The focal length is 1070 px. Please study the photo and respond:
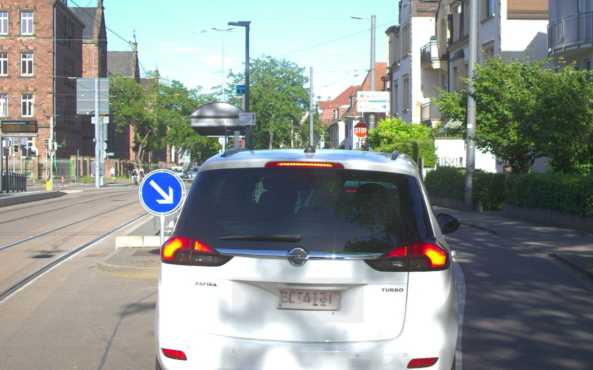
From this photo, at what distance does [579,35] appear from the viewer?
3854cm

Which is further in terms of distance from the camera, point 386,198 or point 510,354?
point 510,354

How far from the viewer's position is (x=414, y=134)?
5685 cm

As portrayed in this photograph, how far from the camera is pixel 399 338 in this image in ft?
19.0

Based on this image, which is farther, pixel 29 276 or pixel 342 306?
pixel 29 276

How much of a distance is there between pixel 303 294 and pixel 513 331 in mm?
4985

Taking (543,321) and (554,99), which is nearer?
(543,321)

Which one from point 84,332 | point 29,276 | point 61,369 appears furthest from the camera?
point 29,276

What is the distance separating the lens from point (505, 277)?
50.2 feet

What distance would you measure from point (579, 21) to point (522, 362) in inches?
1253

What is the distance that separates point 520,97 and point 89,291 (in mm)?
19720

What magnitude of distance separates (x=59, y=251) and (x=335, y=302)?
13.8 metres

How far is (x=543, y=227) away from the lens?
2586cm

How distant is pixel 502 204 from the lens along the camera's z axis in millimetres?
34163

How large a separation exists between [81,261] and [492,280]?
6498 mm

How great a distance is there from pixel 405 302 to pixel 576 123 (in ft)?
76.6

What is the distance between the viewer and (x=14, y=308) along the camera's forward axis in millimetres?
11442

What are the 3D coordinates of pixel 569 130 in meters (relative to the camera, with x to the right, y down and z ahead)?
(7.32, -1.44, 28.62)

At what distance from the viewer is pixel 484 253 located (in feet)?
63.6

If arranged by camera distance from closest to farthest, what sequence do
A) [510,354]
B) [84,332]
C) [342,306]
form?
[342,306]
[510,354]
[84,332]

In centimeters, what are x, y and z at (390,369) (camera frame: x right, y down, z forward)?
(50, 98, 571)

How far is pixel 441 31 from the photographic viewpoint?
6676cm

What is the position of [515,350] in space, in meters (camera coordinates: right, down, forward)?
(1.93, 1.45, 9.37)
